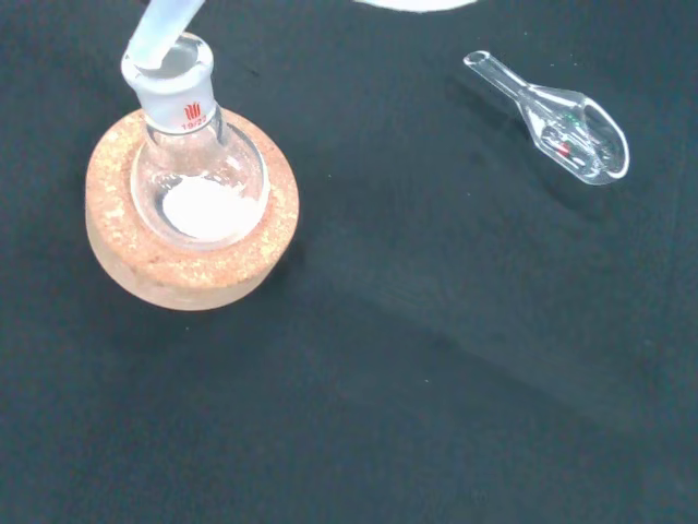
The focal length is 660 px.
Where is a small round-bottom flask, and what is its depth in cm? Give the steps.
Pixel: (200, 180)
Edge pixels: (133, 165), (236, 128)
Span in pixels = √((236 - 133)² + (165 - 128)²) = 109 px
True span ≈ 3.8 cm
Depth = focal length · true span / span in pixels = 660 · 3.8 / 109 = 23.0 cm
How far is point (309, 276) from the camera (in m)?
0.285
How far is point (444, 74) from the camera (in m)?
0.356
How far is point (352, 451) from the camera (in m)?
0.266
